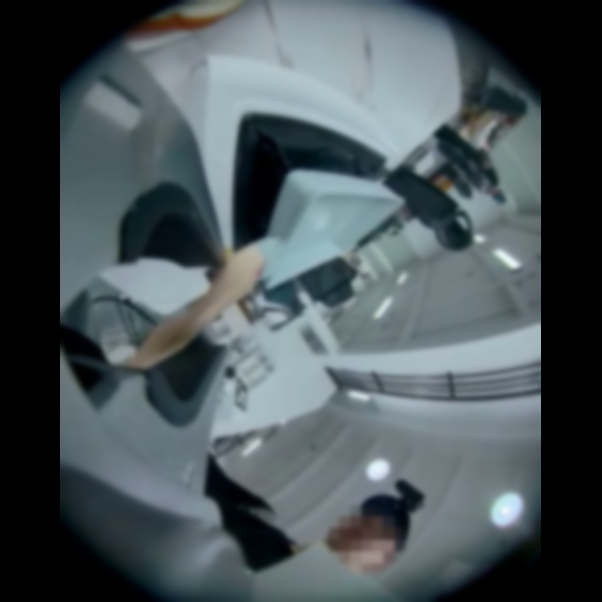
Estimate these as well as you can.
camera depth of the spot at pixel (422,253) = 4.23m.
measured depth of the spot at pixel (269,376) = 3.02m.
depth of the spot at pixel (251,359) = 2.98m.
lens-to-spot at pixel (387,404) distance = 2.74m.
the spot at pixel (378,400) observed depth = 2.91m.
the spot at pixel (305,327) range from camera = 5.18m.
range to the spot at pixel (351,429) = 3.80m.
